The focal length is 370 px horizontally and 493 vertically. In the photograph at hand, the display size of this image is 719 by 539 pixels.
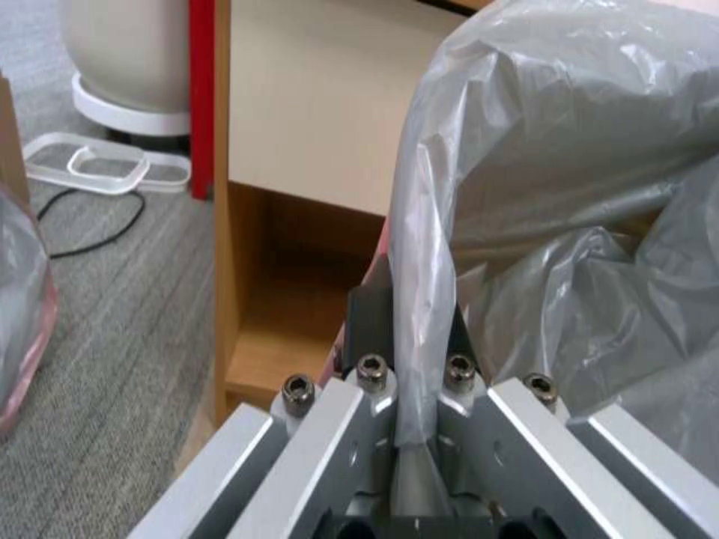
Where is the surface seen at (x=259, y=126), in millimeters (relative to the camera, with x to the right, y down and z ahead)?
(-89, -96, 326)

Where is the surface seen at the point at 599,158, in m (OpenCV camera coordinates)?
(0.101, -0.035, 0.154)

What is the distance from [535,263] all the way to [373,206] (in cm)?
19.6

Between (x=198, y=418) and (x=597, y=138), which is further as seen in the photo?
(x=198, y=418)

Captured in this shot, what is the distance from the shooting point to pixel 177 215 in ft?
2.66

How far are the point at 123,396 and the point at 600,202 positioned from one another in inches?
22.10

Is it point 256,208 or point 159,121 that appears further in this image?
point 159,121

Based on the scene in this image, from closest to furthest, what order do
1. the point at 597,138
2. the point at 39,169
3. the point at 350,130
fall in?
1. the point at 597,138
2. the point at 350,130
3. the point at 39,169

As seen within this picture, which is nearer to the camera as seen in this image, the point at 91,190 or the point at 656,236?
the point at 656,236

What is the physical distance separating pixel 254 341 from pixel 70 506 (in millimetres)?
237

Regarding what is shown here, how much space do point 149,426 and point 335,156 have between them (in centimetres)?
36.7

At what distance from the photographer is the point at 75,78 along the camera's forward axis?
0.93m

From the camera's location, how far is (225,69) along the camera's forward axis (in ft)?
1.00

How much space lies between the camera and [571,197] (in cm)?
17.2

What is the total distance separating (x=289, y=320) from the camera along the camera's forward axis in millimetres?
560

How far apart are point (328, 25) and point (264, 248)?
40.9 centimetres

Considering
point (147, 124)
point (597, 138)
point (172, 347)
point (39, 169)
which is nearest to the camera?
point (597, 138)

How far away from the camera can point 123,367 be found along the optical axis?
1.717ft

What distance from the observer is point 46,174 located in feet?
2.58

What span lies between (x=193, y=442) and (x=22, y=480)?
172 mm

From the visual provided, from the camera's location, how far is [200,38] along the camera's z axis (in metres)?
0.73

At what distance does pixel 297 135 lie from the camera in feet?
1.08

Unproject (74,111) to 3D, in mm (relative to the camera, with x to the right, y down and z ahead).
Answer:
(-821, -341, 1045)
